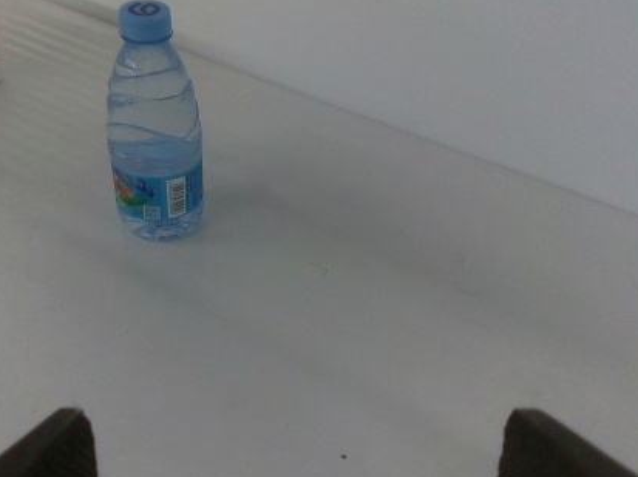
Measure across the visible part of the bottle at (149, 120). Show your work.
Physical size ≈ 5.9 cm
Edge pixels: (108, 120), (198, 120)
Apparent size = 198 − 108 = 90 px
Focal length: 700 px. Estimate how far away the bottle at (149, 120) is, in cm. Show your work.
Depth = focal length × physical size ÷ apparent size = 700 × 5.9 ÷ 90 = 45.9 cm
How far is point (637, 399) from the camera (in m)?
0.438
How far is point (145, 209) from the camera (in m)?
0.498
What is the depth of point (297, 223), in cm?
55.3
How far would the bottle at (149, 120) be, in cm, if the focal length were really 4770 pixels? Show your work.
Depth = focal length × physical size ÷ apparent size = 4770 × 5.9 ÷ 90 = 312.7 cm
